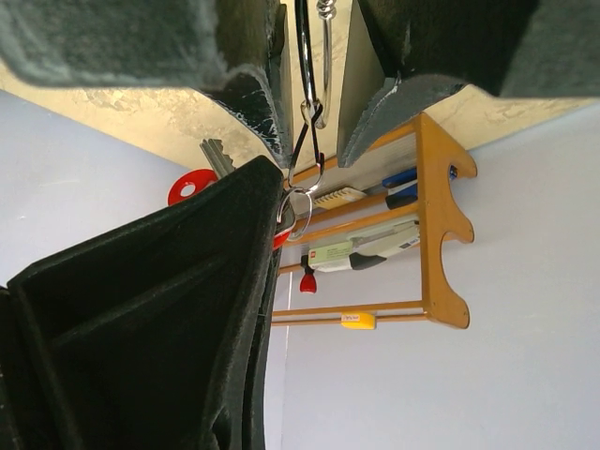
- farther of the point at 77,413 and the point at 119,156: the point at 119,156
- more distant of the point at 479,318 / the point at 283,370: the point at 283,370
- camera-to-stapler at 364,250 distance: 59.7cm
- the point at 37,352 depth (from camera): 7.9cm
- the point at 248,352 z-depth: 9.4cm
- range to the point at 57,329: 8.8cm
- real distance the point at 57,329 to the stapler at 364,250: 53.8cm
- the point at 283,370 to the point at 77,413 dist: 84.9cm
